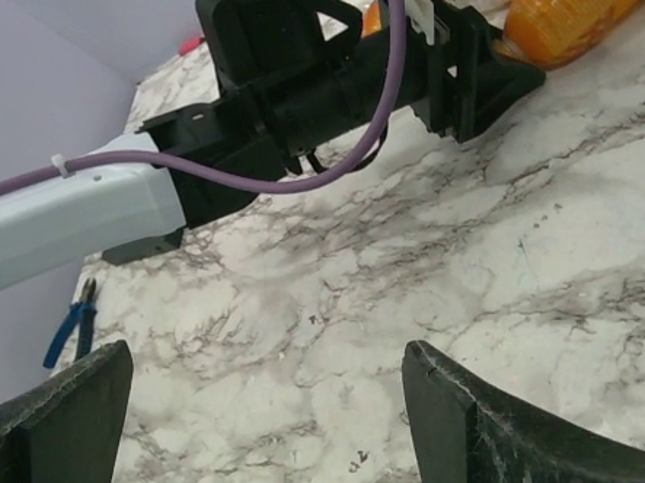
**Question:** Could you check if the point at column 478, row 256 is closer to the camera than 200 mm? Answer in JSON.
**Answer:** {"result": false}

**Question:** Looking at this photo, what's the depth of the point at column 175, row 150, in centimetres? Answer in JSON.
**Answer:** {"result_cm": 35.6}

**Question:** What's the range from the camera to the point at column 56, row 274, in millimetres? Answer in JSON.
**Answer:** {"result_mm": 901}

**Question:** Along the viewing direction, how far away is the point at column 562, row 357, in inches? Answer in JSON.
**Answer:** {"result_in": 14.4}

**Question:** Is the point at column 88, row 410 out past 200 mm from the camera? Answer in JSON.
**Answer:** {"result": false}

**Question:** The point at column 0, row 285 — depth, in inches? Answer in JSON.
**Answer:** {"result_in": 13.5}

